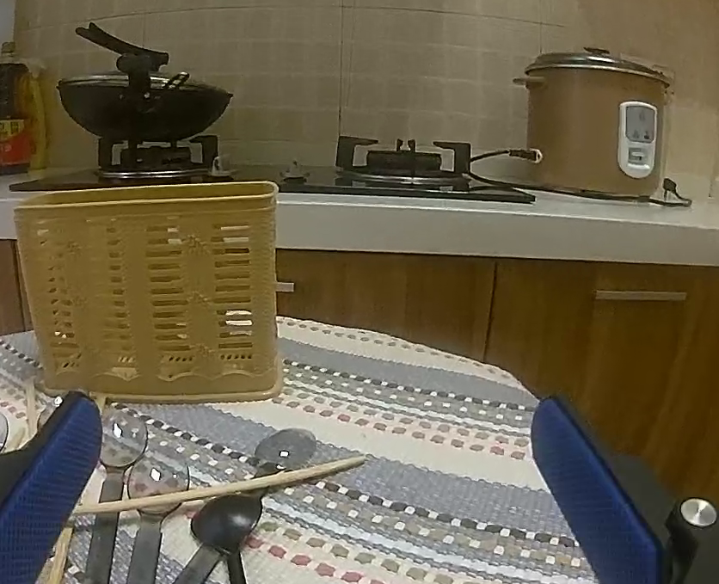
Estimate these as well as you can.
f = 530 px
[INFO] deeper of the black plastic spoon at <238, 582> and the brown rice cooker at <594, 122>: The brown rice cooker.
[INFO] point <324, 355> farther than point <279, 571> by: 22.5 cm.
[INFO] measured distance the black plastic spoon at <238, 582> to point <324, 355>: 25.4 cm.
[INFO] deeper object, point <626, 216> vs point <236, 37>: Point <236, 37>.
